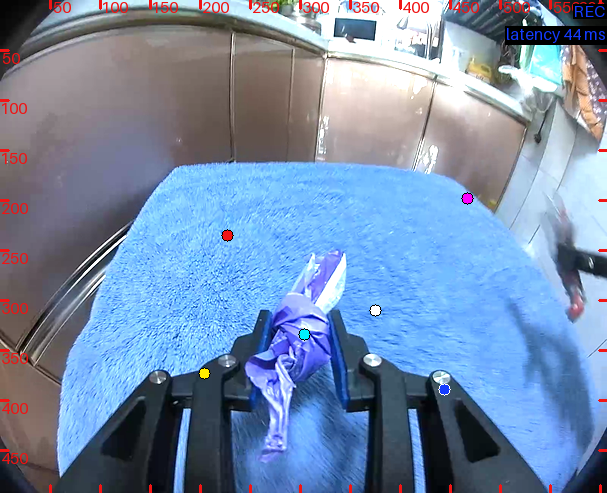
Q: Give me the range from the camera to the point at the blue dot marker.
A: I'd estimate 55 mm.
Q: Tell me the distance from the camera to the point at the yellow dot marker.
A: About 66 mm from the camera.
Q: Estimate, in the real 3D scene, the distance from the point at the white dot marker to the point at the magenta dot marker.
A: My estimate is 357 mm.
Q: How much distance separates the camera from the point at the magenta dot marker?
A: 361 mm.
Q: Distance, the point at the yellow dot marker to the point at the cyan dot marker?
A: I get 50 mm.
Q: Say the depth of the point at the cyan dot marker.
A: Around 103 mm.
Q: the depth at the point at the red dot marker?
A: 237 mm or so.
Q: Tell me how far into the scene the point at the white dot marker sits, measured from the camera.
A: Close to 179 mm.
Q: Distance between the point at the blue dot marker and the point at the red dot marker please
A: I'd say 229 mm.
